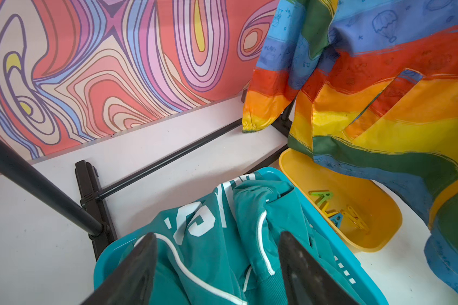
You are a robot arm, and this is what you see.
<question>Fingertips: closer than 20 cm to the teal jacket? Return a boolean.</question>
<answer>True</answer>
